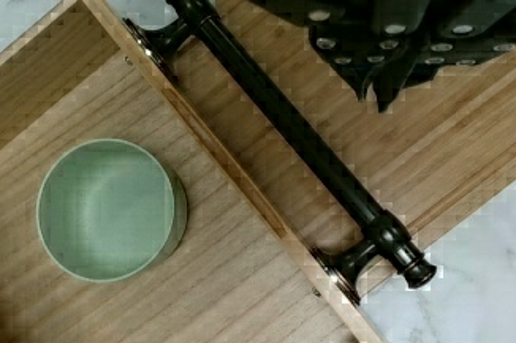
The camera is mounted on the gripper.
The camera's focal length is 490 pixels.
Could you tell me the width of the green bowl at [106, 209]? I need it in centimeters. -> 11.2
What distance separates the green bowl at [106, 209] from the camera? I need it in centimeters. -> 41.8
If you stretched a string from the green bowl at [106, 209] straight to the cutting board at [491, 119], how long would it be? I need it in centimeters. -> 33.8
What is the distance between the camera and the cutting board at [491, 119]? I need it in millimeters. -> 421
